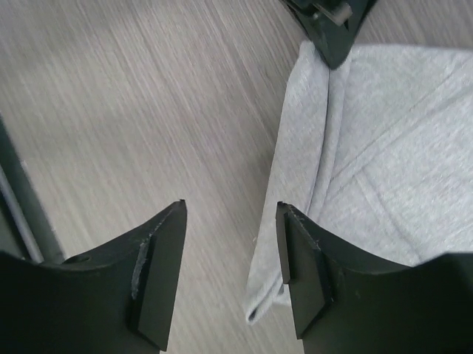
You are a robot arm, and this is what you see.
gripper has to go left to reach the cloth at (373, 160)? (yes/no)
No.
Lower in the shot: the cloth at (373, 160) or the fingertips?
The fingertips.
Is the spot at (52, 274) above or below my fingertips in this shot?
Below.
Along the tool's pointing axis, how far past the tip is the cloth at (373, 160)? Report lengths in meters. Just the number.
0.089
